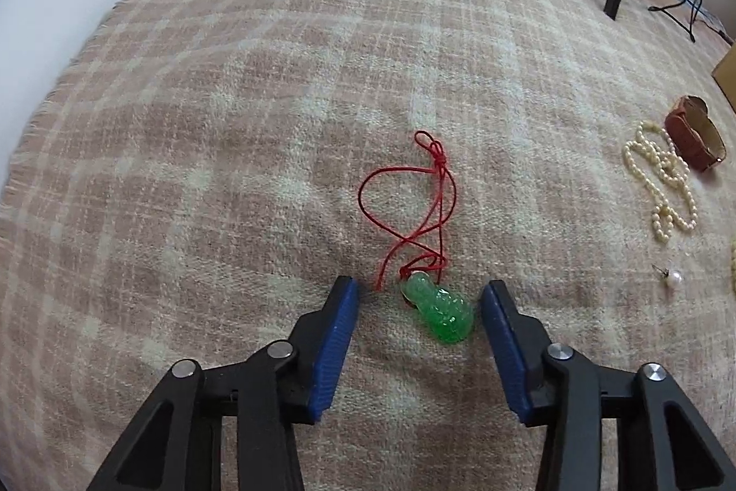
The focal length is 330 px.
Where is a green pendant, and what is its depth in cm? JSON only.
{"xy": [447, 314], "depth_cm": 11.2}
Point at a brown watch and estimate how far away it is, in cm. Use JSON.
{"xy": [697, 140], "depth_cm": 16.2}
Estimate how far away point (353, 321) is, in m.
0.105
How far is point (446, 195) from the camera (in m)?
0.133
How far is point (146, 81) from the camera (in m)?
0.134
